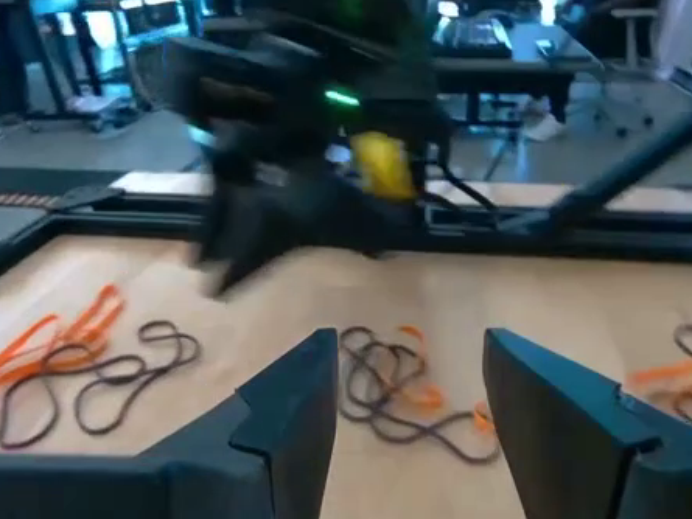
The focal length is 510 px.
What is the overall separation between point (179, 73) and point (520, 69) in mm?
874

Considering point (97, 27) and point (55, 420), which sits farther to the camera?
point (97, 27)

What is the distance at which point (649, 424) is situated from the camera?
2.49 inches

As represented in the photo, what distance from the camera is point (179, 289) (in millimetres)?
448

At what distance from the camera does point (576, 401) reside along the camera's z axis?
70 mm

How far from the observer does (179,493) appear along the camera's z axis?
0.036 metres

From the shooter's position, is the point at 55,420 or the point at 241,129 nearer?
the point at 241,129

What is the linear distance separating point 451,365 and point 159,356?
212mm

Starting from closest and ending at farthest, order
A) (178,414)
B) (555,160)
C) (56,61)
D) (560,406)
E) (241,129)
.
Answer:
(560,406)
(241,129)
(178,414)
(555,160)
(56,61)

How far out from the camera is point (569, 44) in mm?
1050

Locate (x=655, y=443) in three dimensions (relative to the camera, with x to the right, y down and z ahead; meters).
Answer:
(0.038, 0.022, 0.059)

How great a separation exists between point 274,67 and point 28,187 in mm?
2976

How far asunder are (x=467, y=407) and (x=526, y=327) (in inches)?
3.85

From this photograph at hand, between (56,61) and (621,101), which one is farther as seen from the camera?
(56,61)

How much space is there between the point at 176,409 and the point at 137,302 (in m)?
0.141

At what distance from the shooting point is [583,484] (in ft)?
0.215

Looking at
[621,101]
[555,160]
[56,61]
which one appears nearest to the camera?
[555,160]

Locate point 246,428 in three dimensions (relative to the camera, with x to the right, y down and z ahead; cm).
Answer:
(-1.3, 2.1, 6.4)

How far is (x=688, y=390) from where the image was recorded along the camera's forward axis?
31.0 centimetres

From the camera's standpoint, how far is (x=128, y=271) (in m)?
0.478

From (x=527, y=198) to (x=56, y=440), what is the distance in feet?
1.558

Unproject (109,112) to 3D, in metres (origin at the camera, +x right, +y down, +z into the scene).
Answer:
(-1.701, -1.058, 3.710)

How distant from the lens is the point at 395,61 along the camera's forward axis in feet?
0.919
